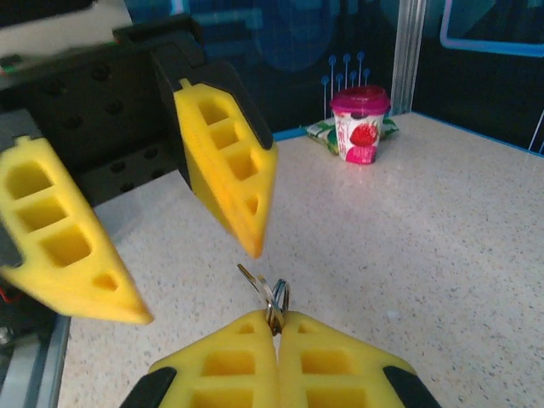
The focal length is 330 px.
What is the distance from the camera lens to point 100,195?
154mm

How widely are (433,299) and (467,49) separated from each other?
22.77 inches

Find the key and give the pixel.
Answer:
[255, 283]

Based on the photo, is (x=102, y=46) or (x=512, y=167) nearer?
(x=102, y=46)

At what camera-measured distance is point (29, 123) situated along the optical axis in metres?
0.104

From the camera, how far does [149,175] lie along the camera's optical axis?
6.45 inches

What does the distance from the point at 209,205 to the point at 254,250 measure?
0.126ft

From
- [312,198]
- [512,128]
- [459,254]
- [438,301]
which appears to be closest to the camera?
[438,301]

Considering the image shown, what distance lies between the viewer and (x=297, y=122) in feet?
2.533

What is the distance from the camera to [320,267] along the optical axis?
14.26 inches

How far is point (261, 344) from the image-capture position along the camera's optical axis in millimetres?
73

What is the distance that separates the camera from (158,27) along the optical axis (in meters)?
0.135

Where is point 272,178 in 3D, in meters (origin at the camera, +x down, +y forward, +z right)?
(-0.010, 0.120, 0.000)

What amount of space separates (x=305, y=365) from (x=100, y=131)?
0.119m

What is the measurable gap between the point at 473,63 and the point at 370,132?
322 millimetres

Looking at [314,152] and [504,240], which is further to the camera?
[314,152]

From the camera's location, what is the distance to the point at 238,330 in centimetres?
8.0

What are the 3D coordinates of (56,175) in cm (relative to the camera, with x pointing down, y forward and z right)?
(-1.0, 9.8, -6.5)
